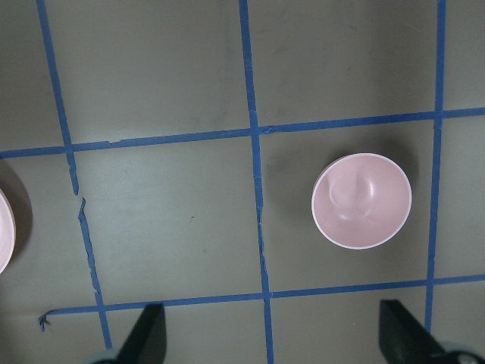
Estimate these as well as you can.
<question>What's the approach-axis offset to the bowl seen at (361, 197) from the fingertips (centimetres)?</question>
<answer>31.3</answer>
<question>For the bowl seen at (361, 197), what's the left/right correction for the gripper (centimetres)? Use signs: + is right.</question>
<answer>14.3</answer>
